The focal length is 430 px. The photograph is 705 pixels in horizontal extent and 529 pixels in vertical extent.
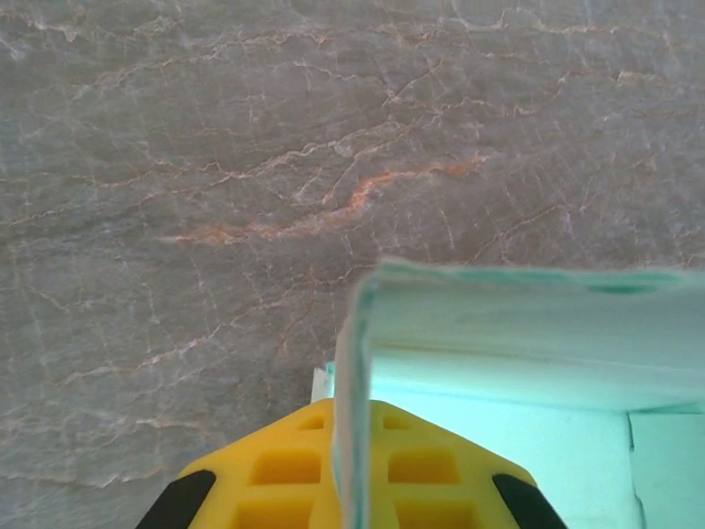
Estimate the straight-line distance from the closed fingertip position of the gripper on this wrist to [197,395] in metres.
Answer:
0.113

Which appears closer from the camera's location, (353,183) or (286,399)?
(286,399)

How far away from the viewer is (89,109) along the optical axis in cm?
20.4

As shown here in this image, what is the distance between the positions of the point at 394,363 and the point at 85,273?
137 millimetres

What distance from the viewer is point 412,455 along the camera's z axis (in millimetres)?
71

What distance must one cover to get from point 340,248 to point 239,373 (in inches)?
2.98

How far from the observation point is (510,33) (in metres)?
0.282

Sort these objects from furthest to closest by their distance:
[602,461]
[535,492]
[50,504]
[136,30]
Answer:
[136,30]
[602,461]
[50,504]
[535,492]

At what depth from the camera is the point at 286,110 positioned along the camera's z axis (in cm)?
22.9

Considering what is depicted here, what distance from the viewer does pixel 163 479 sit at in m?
0.173

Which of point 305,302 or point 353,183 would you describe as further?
point 353,183

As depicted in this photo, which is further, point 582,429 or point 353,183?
point 353,183

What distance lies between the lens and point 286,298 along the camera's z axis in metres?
0.203

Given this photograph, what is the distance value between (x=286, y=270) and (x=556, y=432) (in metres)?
0.140

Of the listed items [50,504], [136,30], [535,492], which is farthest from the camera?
[136,30]

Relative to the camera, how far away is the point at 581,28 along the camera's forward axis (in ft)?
0.985

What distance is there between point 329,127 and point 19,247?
0.154 meters

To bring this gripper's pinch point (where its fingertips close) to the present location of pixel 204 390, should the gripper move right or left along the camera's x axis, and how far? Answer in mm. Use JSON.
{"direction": "left", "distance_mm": 62}

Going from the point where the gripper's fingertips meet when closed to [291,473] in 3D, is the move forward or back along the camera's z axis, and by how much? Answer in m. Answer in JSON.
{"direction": "back", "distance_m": 0.022}

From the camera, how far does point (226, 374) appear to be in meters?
0.189

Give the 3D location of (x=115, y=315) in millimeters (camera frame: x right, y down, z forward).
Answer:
(-99, 21, 184)

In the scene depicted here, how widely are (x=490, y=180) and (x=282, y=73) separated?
5.14 inches

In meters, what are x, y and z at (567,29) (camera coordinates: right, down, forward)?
(0.153, -0.163, 0.297)

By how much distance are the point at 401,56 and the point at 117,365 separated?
22.3cm

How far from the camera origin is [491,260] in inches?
9.25

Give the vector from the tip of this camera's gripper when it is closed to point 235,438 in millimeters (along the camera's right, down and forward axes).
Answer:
(-49, 39, 90)

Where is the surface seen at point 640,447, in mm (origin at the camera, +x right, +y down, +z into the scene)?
(126, 78, 184)
